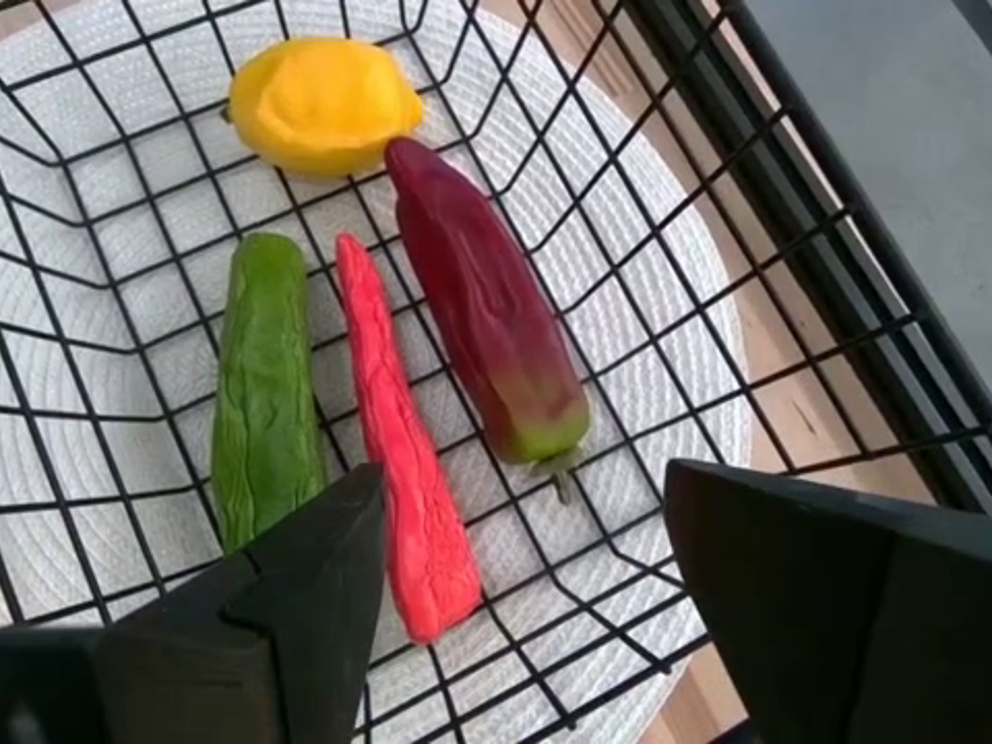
Would the green cucumber appear on the left or right if this photo were shown mirrored? Format: JSON Answer: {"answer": "right"}
Is a right pan the correct fix for the green cucumber being off-centre? Format: JSON Answer: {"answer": "no"}
